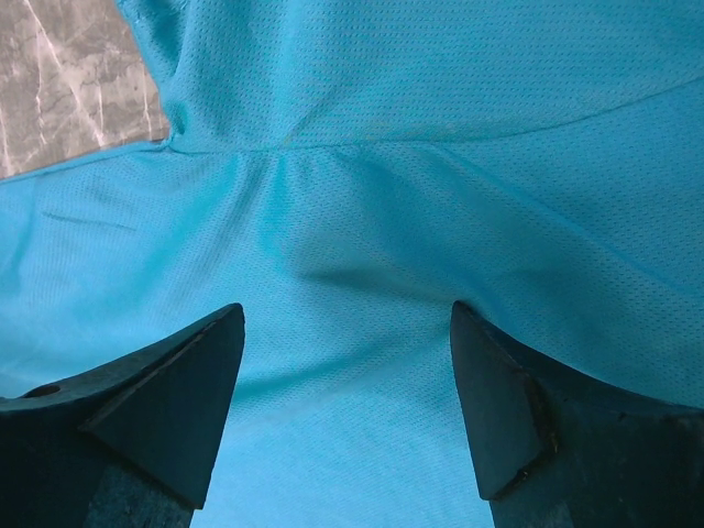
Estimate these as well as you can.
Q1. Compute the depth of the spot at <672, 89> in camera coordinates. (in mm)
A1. The estimated depth of the spot at <672, 89> from the camera is 105mm.

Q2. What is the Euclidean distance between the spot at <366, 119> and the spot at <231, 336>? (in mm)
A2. Measured in 3D, the distance from the spot at <366, 119> to the spot at <231, 336> is 79mm.

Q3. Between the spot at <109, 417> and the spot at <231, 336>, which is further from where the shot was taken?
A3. Comparing the spot at <109, 417> and the spot at <231, 336>, the more distant object is the spot at <231, 336>.

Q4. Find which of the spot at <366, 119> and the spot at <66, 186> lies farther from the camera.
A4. Comparing the spot at <366, 119> with the spot at <66, 186>, the object at greater depth is the spot at <66, 186>.

